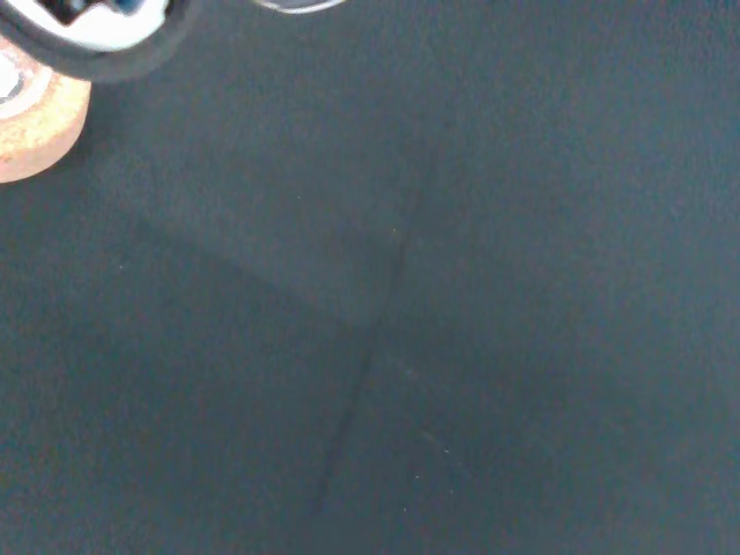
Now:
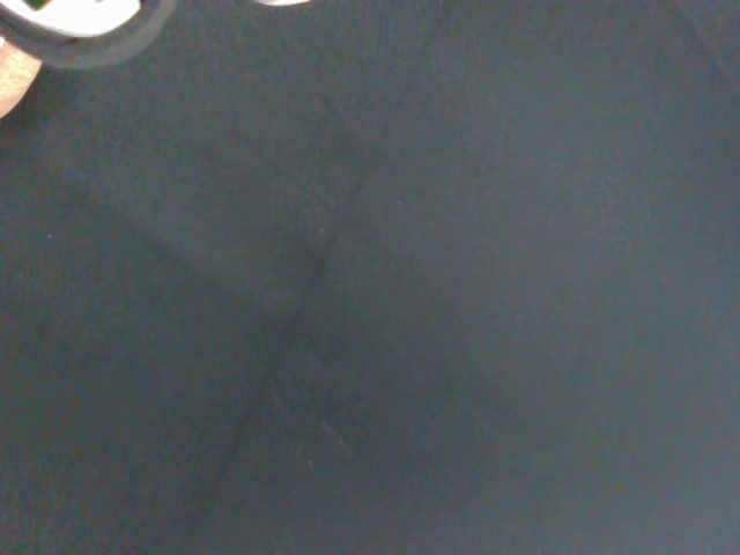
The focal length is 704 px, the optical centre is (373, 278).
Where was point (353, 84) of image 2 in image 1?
[406, 80]
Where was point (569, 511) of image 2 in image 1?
[722, 511]
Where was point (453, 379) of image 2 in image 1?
[562, 374]
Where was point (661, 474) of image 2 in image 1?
out of view
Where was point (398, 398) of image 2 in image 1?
[503, 399]
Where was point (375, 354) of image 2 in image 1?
[470, 354]
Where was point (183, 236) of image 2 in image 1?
[251, 252]
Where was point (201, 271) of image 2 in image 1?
[274, 285]
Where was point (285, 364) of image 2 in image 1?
[373, 374]
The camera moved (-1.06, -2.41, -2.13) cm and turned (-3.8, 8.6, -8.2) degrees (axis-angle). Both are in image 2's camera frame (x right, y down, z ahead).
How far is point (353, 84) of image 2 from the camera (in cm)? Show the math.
Same point in image 1: (406, 80)
Lens distortion: small
With the camera's turn undone = (406, 80) rotated by (3.8, -8.6, 8.2) degrees = (332, 28)
Shift in y = 28 - 84 = -56 px
Pixels from centre = 28 - 278 = -250 px
Depth = (focal length * move down - pixels from centre * move ahead) / shift = (704 * (-2.41) - (-250) * (-2.13)) / (-56) = (-1696.64 - 532.5) / (-56) = -2229.14 / (-56) = 39.8 cm
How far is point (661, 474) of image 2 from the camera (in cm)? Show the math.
Same point in image 1: out of view, so can't triangulate
Depth by eye ~ 53.5 cm
